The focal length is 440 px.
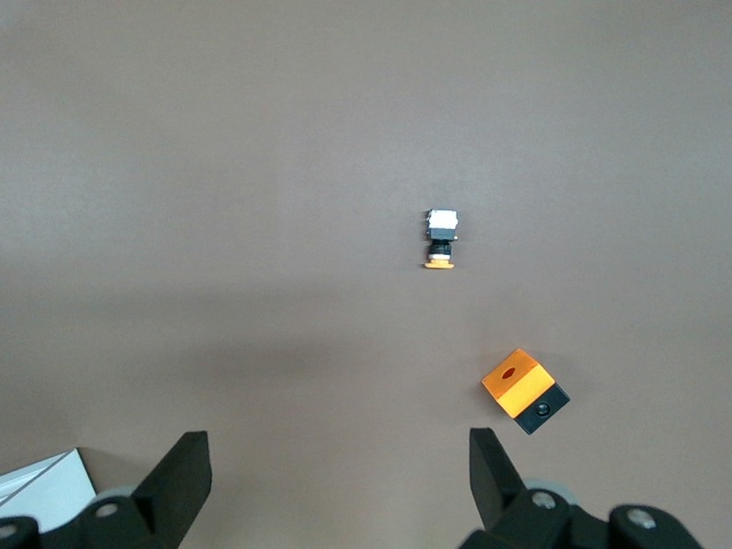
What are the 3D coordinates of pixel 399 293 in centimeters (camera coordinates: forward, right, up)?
(60.9, 4.2, -2.3)

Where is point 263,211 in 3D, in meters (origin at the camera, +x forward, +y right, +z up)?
(0.595, -0.141, 0.088)

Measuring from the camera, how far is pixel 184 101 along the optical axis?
57.7 centimetres

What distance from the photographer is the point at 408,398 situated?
0.627m

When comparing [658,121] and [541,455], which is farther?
[541,455]

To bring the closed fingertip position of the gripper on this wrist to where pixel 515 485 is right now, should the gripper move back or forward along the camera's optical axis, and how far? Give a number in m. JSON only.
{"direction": "back", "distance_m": 0.050}

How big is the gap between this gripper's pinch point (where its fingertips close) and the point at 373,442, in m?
0.503

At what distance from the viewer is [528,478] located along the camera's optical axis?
2.096 feet

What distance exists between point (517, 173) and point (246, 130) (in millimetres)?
365

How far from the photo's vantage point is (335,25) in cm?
56.8

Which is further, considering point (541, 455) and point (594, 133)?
point (541, 455)

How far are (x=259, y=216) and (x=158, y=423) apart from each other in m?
0.328

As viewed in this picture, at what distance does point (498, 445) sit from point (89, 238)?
24.82 inches

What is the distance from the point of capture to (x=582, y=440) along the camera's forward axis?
0.637 m

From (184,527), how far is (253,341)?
497mm

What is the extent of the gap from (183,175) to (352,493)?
50.7 cm

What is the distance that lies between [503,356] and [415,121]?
1.128 ft

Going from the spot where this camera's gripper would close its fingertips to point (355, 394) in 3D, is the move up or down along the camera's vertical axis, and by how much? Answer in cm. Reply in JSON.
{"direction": "down", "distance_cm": 10.6}

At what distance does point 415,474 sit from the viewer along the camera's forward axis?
0.640 m

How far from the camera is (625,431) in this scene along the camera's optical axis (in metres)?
0.637

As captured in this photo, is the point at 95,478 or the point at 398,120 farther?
the point at 95,478

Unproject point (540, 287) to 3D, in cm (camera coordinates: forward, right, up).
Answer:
(61.1, 23.7, -1.6)

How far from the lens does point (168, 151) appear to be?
584 mm

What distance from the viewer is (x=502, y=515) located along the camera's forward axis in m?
0.109

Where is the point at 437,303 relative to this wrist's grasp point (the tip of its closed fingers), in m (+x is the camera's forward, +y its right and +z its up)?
(0.448, 0.105, 0.022)
